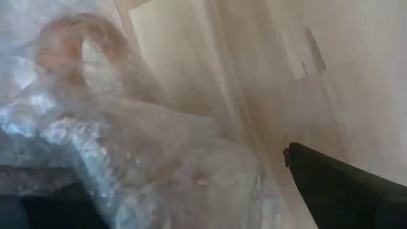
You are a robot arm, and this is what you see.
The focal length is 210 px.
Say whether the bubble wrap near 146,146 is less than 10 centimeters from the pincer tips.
yes
